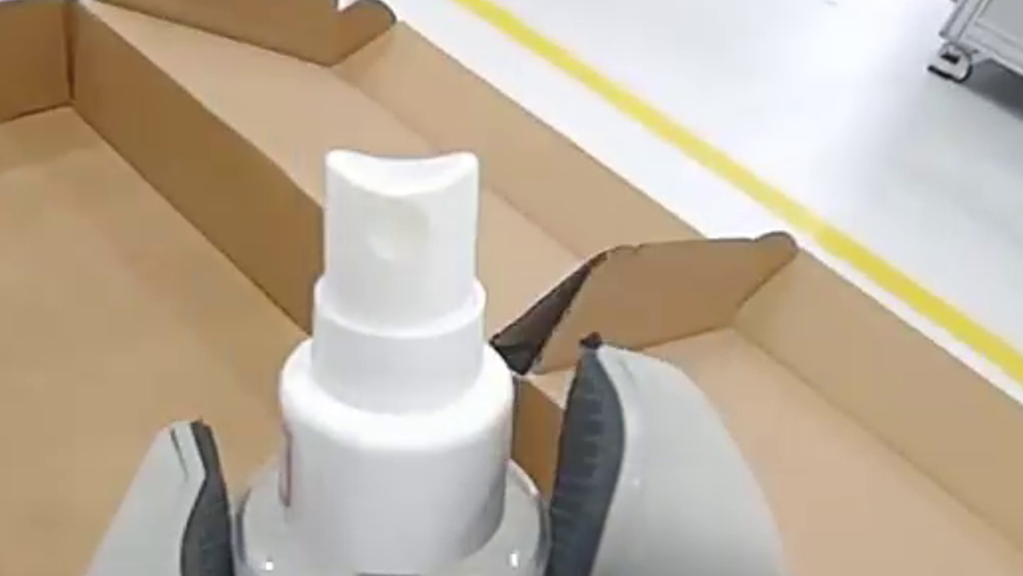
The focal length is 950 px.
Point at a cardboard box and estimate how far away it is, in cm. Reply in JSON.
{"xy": [20, 237], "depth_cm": 45.3}
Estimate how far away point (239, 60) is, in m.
0.535
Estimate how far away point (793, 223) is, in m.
1.773
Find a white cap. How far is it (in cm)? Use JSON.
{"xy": [400, 390], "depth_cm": 9.8}
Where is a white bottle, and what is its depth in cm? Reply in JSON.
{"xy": [390, 551], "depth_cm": 10.5}
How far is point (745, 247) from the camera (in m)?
0.462
